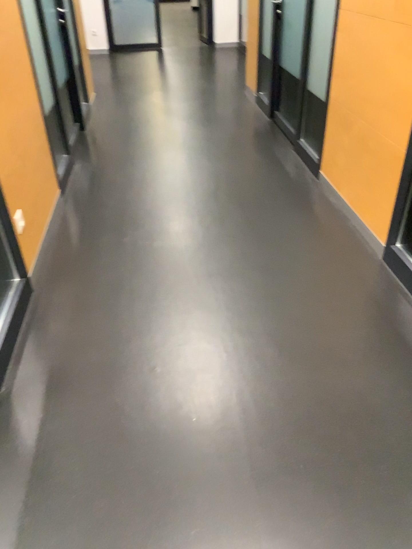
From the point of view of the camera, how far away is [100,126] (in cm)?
430

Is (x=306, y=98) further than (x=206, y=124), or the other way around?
(x=206, y=124)

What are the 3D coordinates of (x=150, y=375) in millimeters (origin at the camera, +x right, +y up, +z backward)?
(-215, -418, -1784)

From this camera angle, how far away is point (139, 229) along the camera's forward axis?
2758mm

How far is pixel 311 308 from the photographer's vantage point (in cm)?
210

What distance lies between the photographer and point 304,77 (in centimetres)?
373

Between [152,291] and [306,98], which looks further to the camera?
[306,98]

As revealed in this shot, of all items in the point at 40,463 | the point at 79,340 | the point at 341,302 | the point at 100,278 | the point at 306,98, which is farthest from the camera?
the point at 306,98

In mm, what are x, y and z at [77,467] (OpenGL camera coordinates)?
(-411, -640, -1466)

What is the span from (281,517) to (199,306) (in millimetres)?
1021

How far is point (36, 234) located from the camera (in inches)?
96.9

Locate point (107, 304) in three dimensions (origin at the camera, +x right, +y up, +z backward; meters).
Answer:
(-0.46, -0.17, -2.17)

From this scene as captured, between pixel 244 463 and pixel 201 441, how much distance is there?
0.16 meters

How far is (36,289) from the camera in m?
2.28

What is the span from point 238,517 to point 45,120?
2.26 m

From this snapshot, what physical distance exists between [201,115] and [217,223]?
7.31 feet

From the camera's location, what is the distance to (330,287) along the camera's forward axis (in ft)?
7.34

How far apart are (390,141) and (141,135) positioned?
242 centimetres

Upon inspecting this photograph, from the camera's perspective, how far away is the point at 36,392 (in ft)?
5.69

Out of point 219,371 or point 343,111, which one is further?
point 343,111

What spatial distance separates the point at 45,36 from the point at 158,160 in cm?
122

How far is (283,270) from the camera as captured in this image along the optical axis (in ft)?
7.84

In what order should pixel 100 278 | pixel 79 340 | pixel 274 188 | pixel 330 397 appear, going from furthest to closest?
pixel 274 188
pixel 100 278
pixel 79 340
pixel 330 397
